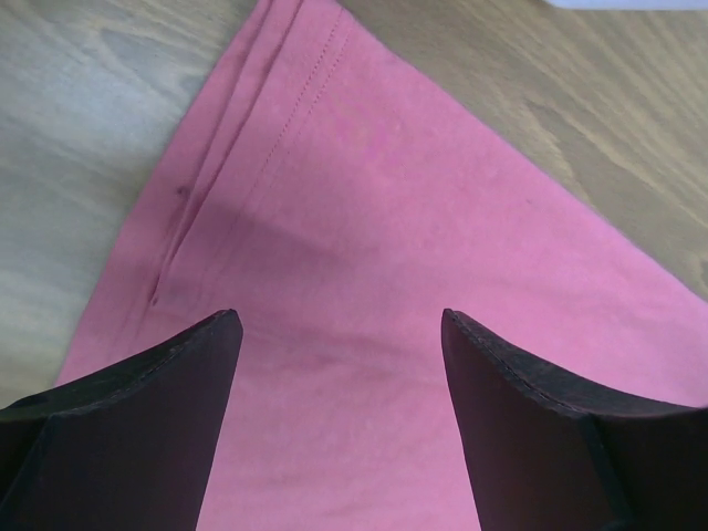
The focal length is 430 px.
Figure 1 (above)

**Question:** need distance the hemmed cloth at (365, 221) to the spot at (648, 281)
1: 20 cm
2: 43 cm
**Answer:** 1

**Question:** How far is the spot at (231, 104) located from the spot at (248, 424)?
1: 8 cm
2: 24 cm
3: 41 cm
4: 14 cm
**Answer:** 4

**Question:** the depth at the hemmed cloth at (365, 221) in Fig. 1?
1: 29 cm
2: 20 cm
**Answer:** 2

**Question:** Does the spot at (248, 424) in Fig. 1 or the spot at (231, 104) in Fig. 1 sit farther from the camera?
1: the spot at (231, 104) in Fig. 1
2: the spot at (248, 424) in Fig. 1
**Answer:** 2

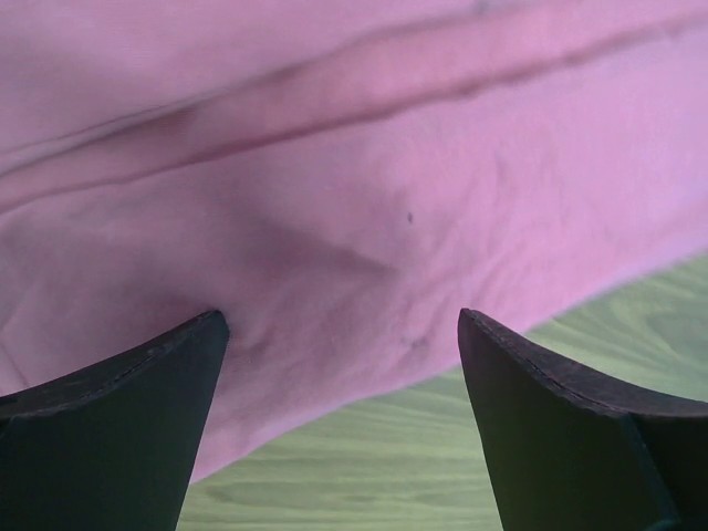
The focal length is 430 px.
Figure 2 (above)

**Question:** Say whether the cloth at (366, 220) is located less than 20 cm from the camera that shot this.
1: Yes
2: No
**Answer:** 1

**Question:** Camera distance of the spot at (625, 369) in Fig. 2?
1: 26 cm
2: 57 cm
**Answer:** 1

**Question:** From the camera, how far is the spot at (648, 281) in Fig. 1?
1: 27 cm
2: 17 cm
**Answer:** 1

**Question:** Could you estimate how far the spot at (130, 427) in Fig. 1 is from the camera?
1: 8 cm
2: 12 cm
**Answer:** 1

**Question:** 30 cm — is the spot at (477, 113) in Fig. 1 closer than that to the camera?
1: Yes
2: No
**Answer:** 1

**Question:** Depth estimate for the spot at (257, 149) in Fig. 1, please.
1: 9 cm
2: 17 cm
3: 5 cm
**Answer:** 2

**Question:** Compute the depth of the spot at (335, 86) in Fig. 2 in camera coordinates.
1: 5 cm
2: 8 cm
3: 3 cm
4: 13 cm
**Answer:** 4

